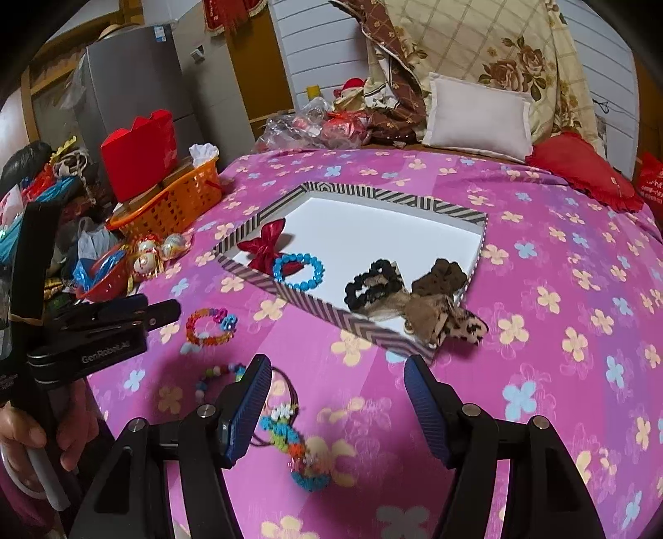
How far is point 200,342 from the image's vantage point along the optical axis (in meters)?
0.27

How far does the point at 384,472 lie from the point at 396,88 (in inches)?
41.92

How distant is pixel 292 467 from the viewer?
0.17 meters

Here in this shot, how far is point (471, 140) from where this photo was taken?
2.151 ft

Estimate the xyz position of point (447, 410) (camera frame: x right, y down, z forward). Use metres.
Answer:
(0.039, 0.039, 0.075)

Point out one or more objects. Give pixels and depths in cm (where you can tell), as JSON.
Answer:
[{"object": "black scrunchie", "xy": [356, 286]}, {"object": "red cushion", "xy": [580, 170]}, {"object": "striped tray", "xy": [332, 315], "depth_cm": 24.2}, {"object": "blue bead bracelet", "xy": [298, 286]}, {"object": "multicolour bracelet", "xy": [209, 328]}, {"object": "brown scrunchie", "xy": [444, 274], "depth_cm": 24.7}]

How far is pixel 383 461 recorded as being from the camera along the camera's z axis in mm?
159

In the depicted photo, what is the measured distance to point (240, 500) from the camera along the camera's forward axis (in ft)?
0.48

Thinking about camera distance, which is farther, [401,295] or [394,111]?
[394,111]

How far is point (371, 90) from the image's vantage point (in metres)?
0.77

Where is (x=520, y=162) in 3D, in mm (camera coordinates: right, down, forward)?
(619, -438, 596)

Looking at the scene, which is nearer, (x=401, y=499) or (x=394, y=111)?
(x=401, y=499)

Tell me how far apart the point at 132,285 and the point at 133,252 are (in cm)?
6.5

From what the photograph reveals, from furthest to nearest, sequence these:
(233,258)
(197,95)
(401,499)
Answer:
(197,95) → (233,258) → (401,499)

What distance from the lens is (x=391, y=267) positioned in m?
0.26

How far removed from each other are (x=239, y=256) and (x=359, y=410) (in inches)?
11.55

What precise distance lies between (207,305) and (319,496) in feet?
0.89

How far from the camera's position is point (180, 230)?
51.6 cm
